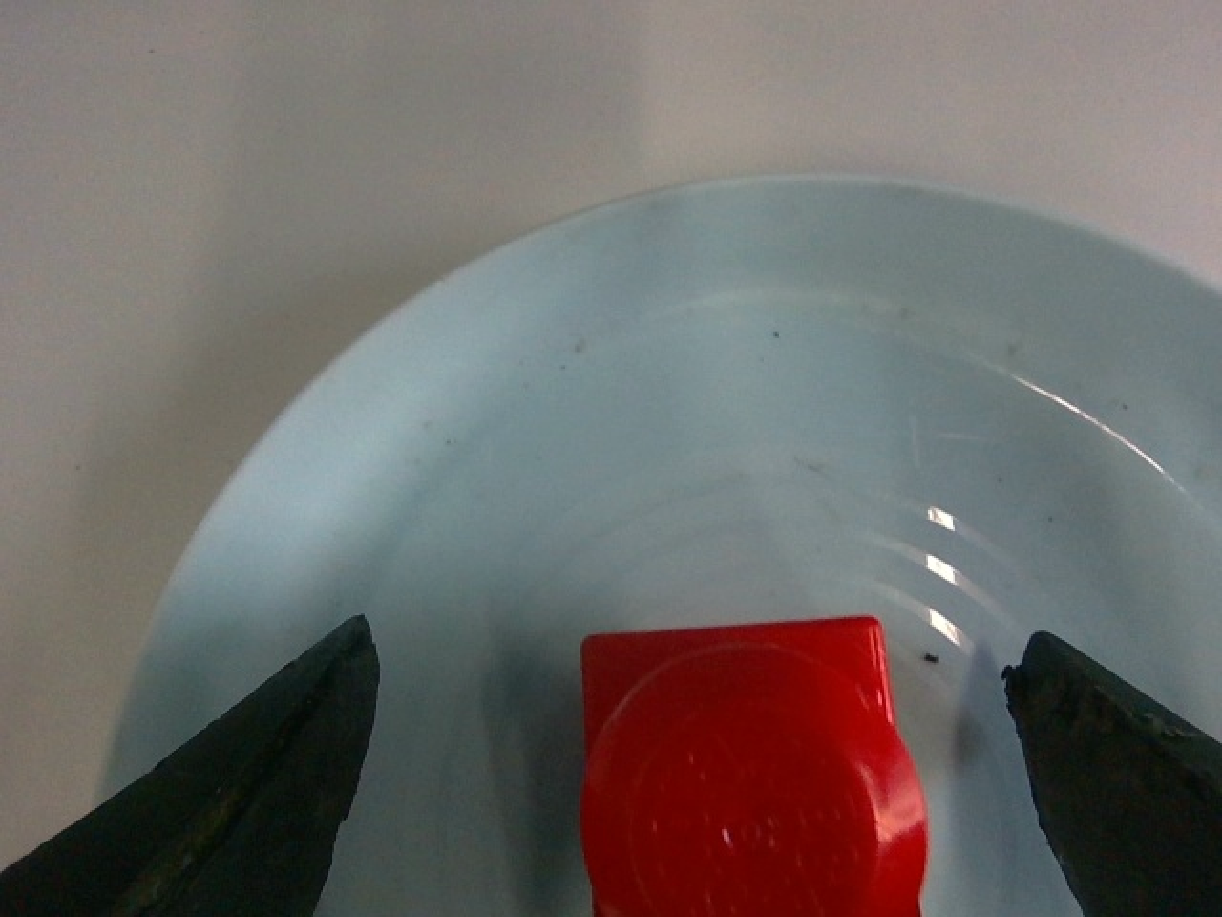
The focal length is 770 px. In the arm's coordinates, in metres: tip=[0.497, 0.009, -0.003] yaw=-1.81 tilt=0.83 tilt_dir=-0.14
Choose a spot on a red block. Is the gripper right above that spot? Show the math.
Red block: at (749, 772)
Spot straight below the gripper: (694, 646)
Gap right in the image ~ 0.005 m
Gap up in the image ~ -0.014 m
Image right, in the arm's axes = (cos(yaw), sin(yaw)) = (cos(-1.81), sin(-1.81)) = (-0.237, -0.972)
Image up, in the arm's axes = (-sin(yaw), cos(yaw)) = (0.972, -0.237)
Move = gap right * image right + gap up * image up = 0.005 * (-0.237, -0.972) + (-0.014) * (0.972, -0.237) = (-0.015, -0.002) m
New position = tip + move = (0.497, 0.009) + (-0.015, -0.002) = (0.482, 0.007) m
Length of the move = sqrt((-0.015)**2 + (-0.002)**2) = 0.015 m
Lined up (within 0.02 m)? 0.015 < 0.02, so yes
